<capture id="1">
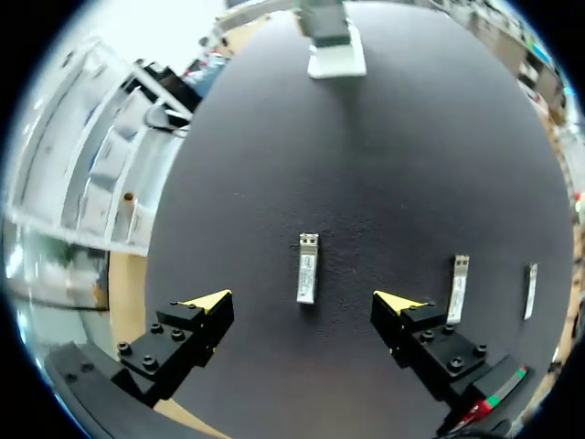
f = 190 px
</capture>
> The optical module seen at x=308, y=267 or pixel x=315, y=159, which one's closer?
optical module seen at x=308, y=267
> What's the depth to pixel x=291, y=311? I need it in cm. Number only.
14.8
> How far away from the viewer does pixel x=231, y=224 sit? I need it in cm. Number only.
18.7
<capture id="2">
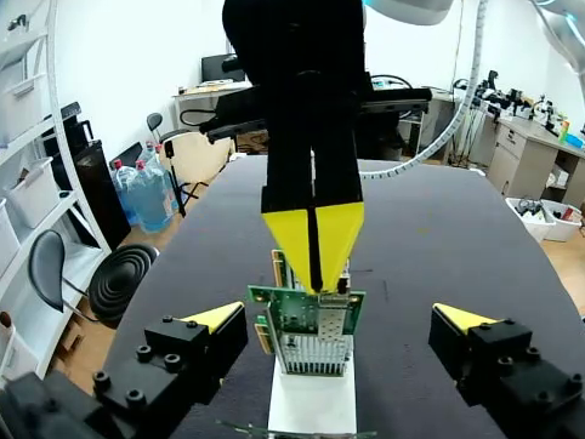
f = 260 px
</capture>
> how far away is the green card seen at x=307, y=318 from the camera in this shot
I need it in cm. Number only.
15.0
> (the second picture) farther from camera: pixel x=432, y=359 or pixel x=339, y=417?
pixel x=432, y=359
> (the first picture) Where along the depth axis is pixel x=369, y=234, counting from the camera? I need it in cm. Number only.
14.6
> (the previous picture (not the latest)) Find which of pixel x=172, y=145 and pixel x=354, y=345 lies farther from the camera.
pixel x=172, y=145
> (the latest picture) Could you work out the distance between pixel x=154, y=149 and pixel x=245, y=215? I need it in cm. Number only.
175.2
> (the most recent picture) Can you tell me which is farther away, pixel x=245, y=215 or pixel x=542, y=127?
pixel x=542, y=127
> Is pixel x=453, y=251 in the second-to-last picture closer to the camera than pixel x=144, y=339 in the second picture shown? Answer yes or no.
Yes.
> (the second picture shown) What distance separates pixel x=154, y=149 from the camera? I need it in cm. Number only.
176.7
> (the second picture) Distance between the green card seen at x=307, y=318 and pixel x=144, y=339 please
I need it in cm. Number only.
24.2
